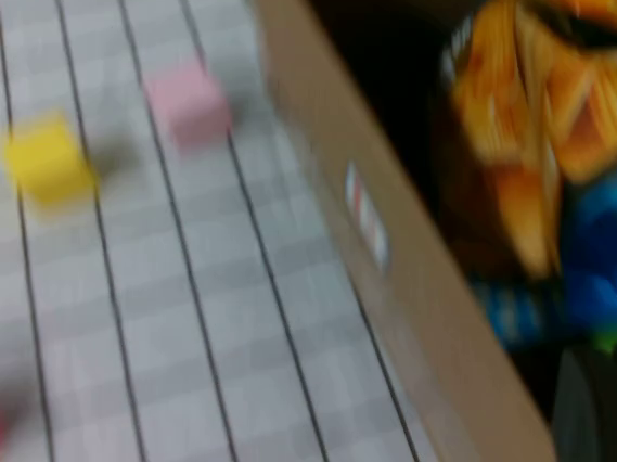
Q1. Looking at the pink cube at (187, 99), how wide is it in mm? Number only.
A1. 36

